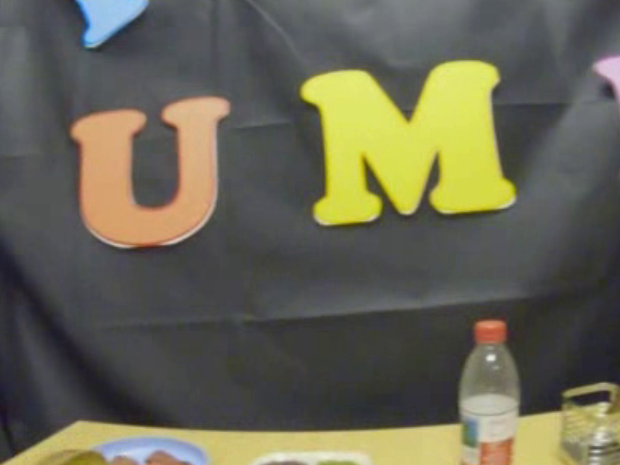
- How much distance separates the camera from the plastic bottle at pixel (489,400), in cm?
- Roughly 47 cm.
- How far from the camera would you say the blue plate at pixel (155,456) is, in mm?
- Roughly 633 mm.
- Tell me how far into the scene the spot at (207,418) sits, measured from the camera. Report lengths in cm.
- Roughly 86 cm.
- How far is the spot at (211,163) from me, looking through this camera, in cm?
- Roughly 92 cm.
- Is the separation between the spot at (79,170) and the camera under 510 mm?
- No.
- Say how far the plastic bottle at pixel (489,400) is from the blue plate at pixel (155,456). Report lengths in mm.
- Roughly 466 mm.
